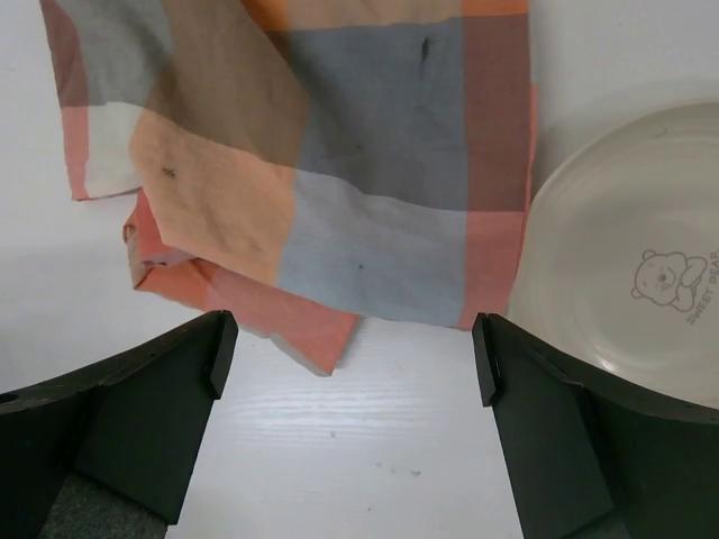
Question: Camera-to-checked cloth at (337, 146) range?
A: 460 mm
B: 264 mm
Answer: B

Question: Camera-to-glossy plate at (607, 225) range?
A: 260 mm
B: 65 mm
C: 521 mm
D: 130 mm
Answer: A

Question: Camera-to-spot at (366, 89) range?
A: 263 mm
B: 490 mm
C: 914 mm
Answer: A

Question: Camera-to-spot at (228, 172) range?
A: 157 mm
B: 259 mm
C: 428 mm
Answer: B

